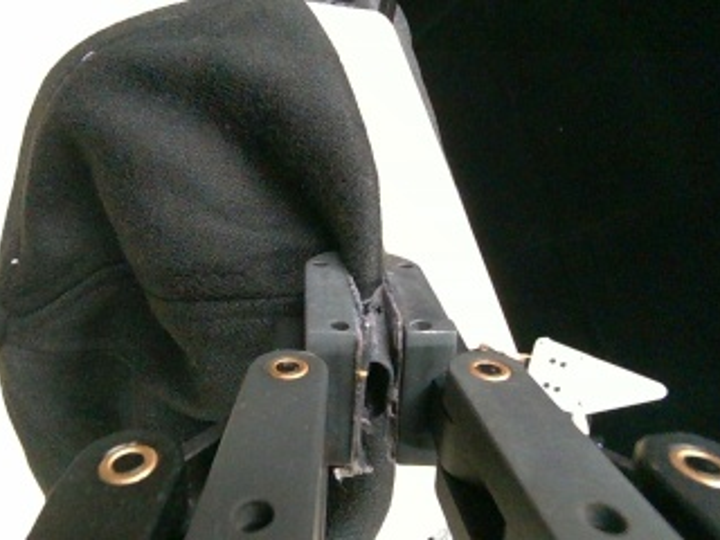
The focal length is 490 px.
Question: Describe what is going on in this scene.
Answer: A dark gripper with two jaws is pinching the edge of a piece of black fabric. The fabric lies on a bright white surface, and the area beyond that surface on the right is black. A flat white pointed piece with small holes sticks out behind the gripper on the right.

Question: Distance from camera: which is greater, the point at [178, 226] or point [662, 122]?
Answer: Point [662, 122]

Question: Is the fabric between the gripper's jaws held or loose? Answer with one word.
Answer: Held

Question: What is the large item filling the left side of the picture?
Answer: A piece of black fabric

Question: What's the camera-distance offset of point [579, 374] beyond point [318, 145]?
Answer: 24.0 centimeters

